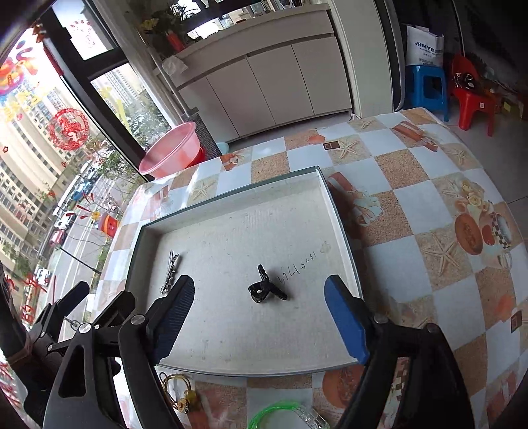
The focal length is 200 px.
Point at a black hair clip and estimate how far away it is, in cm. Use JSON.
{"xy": [259, 291], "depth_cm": 19.0}
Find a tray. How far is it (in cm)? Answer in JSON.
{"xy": [283, 224], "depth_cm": 24.0}
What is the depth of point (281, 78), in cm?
103.0
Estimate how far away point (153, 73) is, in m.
0.927
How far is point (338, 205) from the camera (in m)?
0.229
